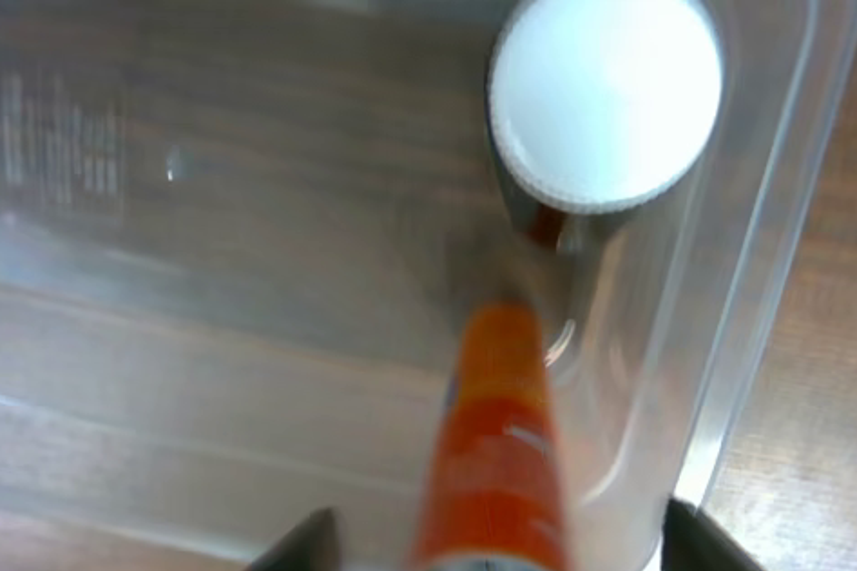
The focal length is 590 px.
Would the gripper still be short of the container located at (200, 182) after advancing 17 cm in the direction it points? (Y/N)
N
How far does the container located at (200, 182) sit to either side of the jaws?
Roughly 9.6 cm to the left for the container located at (200, 182).
